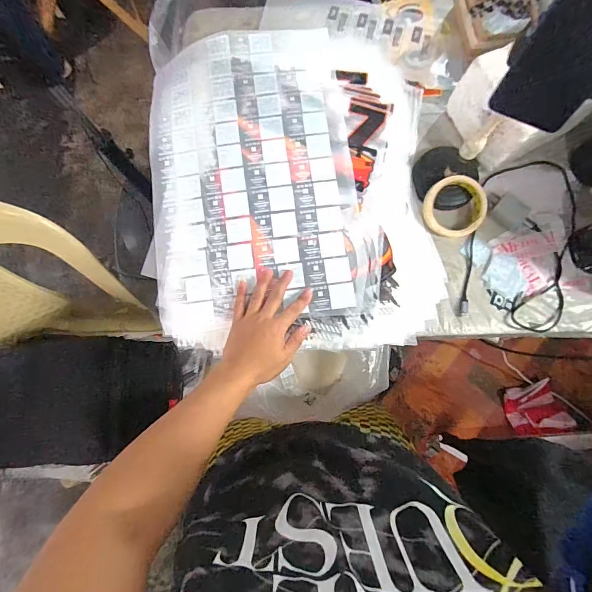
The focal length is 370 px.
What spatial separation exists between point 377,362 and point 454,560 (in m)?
0.756

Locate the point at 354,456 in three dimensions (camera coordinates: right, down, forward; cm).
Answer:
(6.3, 17.1, 39.1)

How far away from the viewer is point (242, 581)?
205 millimetres

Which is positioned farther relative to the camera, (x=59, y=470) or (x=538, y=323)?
(x=59, y=470)

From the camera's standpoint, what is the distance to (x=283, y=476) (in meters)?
0.350

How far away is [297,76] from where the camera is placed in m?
0.614

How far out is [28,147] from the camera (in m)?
1.793

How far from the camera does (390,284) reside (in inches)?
22.41

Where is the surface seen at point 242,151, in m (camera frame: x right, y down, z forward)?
(-0.087, -0.233, 0.589)

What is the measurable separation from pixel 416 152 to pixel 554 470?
0.512 meters

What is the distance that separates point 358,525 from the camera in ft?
0.940

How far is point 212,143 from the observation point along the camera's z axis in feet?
1.940

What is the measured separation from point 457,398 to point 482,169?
3.119ft

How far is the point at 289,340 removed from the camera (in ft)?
1.719

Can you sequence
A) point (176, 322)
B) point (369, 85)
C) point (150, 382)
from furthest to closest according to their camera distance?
point (150, 382) > point (369, 85) > point (176, 322)

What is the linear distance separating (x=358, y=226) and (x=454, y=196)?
18.7 centimetres

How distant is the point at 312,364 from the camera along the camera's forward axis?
0.964m

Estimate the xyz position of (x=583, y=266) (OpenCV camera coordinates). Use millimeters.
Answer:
(462, -47, 588)

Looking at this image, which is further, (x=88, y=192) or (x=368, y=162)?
(x=88, y=192)

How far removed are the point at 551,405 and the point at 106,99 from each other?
2.189m

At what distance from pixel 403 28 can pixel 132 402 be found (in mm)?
859

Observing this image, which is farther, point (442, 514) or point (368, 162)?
point (368, 162)

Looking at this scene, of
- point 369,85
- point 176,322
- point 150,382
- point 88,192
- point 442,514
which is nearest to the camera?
point 442,514
